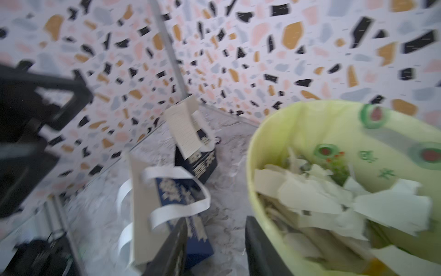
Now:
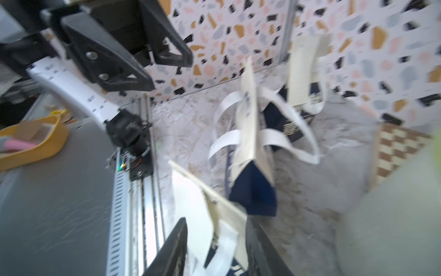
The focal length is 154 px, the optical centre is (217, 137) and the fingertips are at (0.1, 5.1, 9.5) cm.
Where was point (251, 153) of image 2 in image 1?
[131, 256]
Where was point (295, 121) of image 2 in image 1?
[188, 177]
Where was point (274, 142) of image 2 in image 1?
[160, 221]
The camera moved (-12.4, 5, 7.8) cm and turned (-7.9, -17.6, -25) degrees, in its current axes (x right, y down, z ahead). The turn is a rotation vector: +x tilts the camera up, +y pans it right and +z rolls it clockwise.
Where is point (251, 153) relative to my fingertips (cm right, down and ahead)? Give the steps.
Match in image 1: (131, 256)
Lens distortion: small
With the camera's turn undone = (131, 256) rotated by (7.9, 17.6, 25) degrees = (159, 185)
Disparity in x = 159 - 251 = -92 px
Pixels from centre = 159 - 217 = -58 px
Depth = (focal length · move right - pixels from centre · move ahead) / disparity = (154 · (-12.4) - (-58) · 7.8) / (-92) = (-1909.6 - (-452.4)) / (-92) = -1457.2 / (-92) = 15.8 cm
Right of the camera = (x - centre x) · depth / focal length = (251 - 217) · 15.8 / 154 = 3.5 cm
Down from the camera = (y - centre y) · depth / focal length = (153 - 137) · 15.8 / 154 = 1.6 cm
From the fingertips = (right, down, depth) - fingertips = (3.5, 1.6, 15.8) - (0.1, 5.1, 9.5) = (3.4, -3.5, 6.3) cm
Between the fingers? no
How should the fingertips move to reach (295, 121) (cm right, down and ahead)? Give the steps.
Match in image 1: (188, 177)
Lens distortion: small
With the camera's turn undone = (188, 177) rotated by (7.9, 17.6, 25) degrees = (225, 150)
Disparity in x = 225 - 295 = -70 px
Pixels from centre = 225 - 217 = 8 px
Depth = (focal length · move right - pixels from centre · move ahead) / disparity = (154 · (-12.4) - 8 · 7.8) / (-70) = (-1909.6 - 62.4) / (-70) = -1972 / (-70) = 28.2 cm
Right of the camera ≈ 14.3 cm
Down from the camera ≈ -2.6 cm
From the fingertips = (right, down, depth) - fingertips = (14.3, -2.6, 28.2) - (0.1, 5.1, 9.5) = (14.2, -7.7, 18.7) cm
Between the fingers? no
